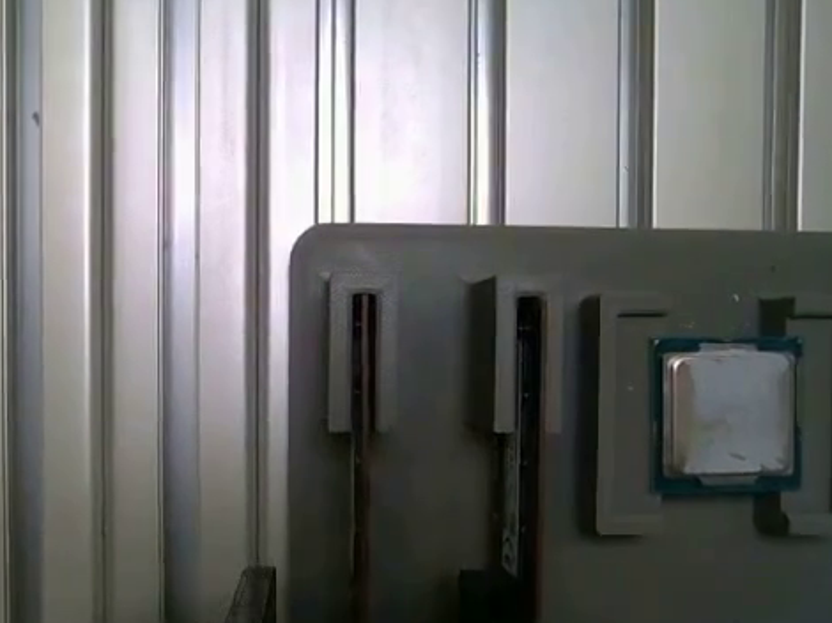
<question>To set a cup at the far left of the pair in the image, next to which object should it go, the square chip seen at (726, 411) or the ram seen at (358, 420)?</question>
<answer>the ram</answer>
<question>To guide a person at the camera from the square chip seen at (726, 411) to the ram seen at (358, 420), do I say go left or right?</question>
<answer>left</answer>
